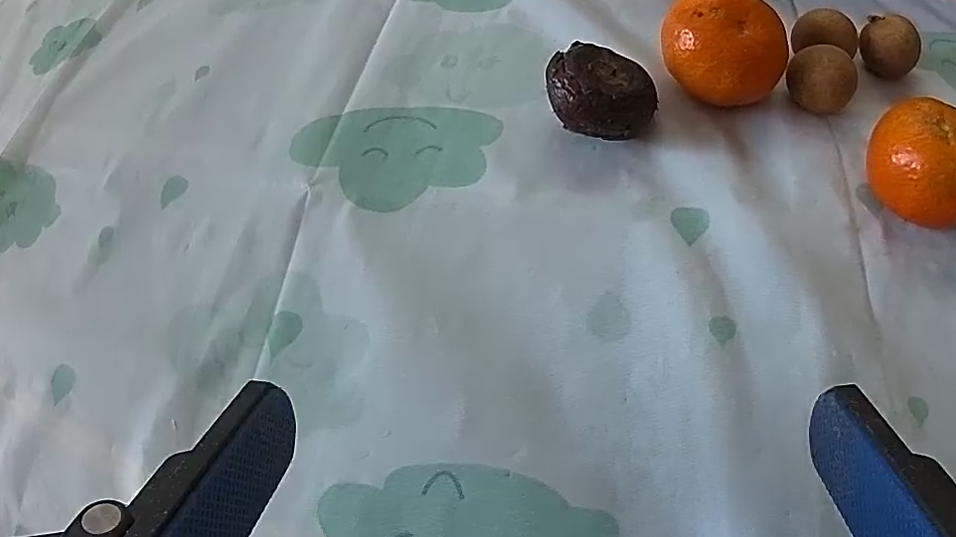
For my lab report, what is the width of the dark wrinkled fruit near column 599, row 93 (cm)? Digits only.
3.5

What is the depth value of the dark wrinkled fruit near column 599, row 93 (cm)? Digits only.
17.4

